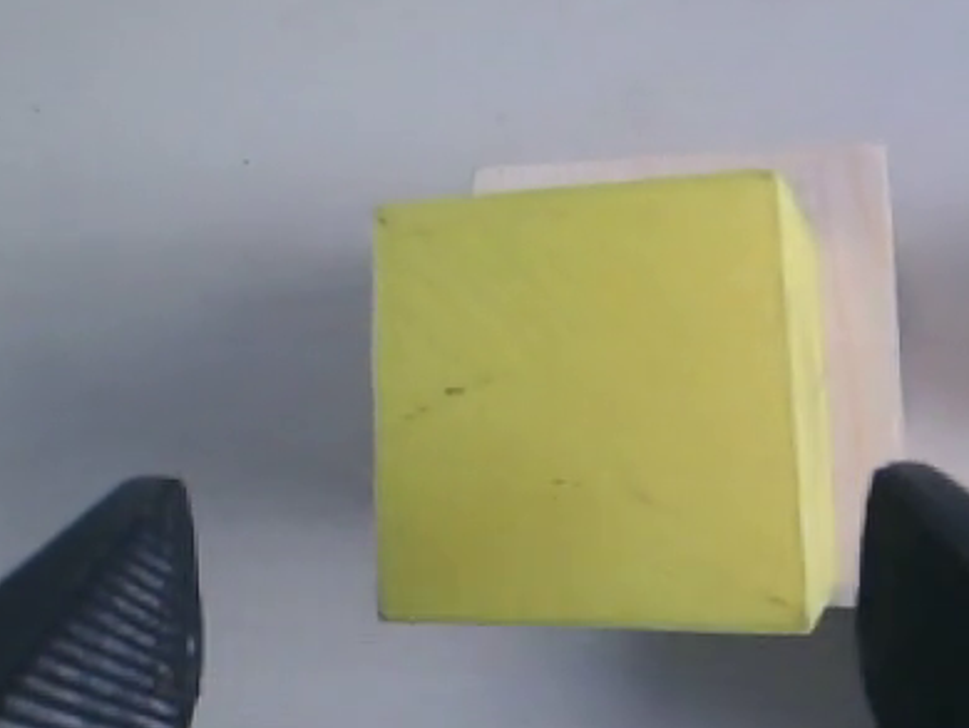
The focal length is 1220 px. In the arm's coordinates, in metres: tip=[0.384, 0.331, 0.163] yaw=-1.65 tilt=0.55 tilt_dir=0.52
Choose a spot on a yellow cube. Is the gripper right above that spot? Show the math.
Yellow cube: pixel (602, 361)
Going straight down, the gripper lands at: (628, 502)
Gap right in the picture ≈ -0.004 m
Gap up in the picture ≈ 0.018 m
Picture right, in the arm's axes = (cos(yaw), sin(yaw)) = (cos(-1.65), sin(-1.65)) = (-0.079, -0.997)
Picture up, in the arm's axes = (-sin(yaw), cos(yaw)) = (0.997, -0.079)
Move = gap right × picture right + gap up × picture up = -0.004 × (-0.079, -0.997) + 0.018 × (0.997, -0.079) = (0.018, 0.003) m
Goal = tip + move = (0.384, 0.331) + (0.018, 0.003) = (0.402, 0.334) m
Length of the move = √(0.018² + 0.003²) = 0.018 m
Lined up (within 0.02 m)? 0.018 < 0.02, so yes
